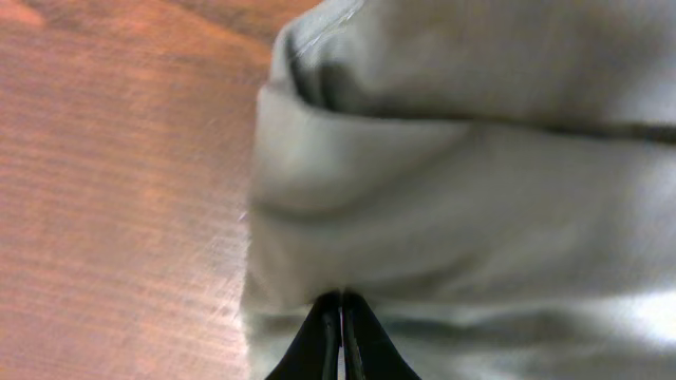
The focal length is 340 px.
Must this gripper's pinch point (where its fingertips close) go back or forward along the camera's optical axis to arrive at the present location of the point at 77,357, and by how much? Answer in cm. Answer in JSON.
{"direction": "forward", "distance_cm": 1.8}

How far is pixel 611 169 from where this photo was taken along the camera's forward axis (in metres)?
0.088

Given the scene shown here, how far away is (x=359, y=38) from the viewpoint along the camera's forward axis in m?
0.084

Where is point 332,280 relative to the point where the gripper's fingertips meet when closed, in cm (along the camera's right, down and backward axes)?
(-0.1, -0.9, 0.0)

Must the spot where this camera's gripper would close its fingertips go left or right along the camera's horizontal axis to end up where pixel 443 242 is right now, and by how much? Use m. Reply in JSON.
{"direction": "right", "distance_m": 0.029}

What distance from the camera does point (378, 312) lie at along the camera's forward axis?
0.320 ft

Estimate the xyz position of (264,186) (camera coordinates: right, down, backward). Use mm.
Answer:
(-21, -1, -94)

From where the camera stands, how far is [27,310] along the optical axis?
4.42 inches

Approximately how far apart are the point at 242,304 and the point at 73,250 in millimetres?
57

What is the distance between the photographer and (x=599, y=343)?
0.315 feet

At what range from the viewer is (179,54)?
97 millimetres

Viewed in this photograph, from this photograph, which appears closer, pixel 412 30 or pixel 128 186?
pixel 412 30

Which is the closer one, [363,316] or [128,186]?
[363,316]

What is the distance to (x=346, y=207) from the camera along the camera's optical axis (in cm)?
9.2

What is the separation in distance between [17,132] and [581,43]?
6.28 inches

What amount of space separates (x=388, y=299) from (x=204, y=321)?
0.059m

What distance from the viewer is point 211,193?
0.334 feet

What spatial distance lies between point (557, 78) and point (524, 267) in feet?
0.163

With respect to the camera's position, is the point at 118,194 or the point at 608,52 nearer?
the point at 608,52

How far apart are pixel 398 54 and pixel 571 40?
0.139 feet

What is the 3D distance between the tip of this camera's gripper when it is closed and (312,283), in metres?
0.010

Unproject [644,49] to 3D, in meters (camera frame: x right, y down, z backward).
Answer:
(0.076, -0.035, -0.084)

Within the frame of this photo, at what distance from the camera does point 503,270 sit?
93 mm

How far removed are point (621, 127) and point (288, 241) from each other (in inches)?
3.60

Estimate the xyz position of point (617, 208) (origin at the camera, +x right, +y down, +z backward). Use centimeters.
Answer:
(7.3, 0.5, -8.9)
